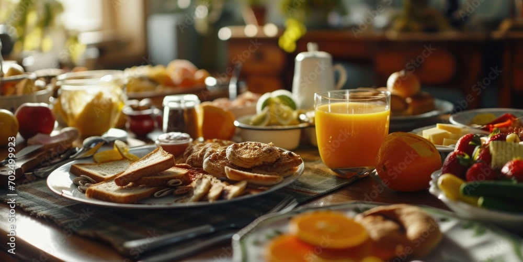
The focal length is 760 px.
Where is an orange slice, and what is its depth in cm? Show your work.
Location: (328, 229)
Endpoints: (289, 224), (367, 235)
Span in the image = √((367 - 289)² + (235 - 224)²) = 79 px
True span ≈ 6.4 cm
Depth = focal length · true span / span in the image = 760 · 6.4 / 79 = 61.6 cm
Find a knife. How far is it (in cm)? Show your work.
Location: (186, 234)
Endpoints: (124, 248), (253, 219)
Span in the image = √((253 - 124)² + (248 - 219)²) = 132 px
True span ≈ 12.3 cm
Depth = focal length · true span / span in the image = 760 · 12.3 / 132 = 70.8 cm
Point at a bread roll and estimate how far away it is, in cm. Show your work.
Location: (403, 232)
Endpoints: (355, 218), (442, 238)
Span in the image = √((442 - 355)² + (238 - 218)²) = 89 px
True span ≈ 7.6 cm
Depth = focal length · true span / span in the image = 760 · 7.6 / 89 = 64.9 cm
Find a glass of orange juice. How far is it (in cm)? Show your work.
Location: (351, 128)
Endpoints: (342, 176), (358, 88)
Span in the image = √((358 - 342)² + (176 - 88)²) = 89 px
True span ≈ 10.6 cm
Depth = focal length · true span / span in the image = 760 · 10.6 / 89 = 90.5 cm
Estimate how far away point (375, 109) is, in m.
0.898
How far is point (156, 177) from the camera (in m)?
0.809
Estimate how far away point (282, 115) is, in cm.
106.6
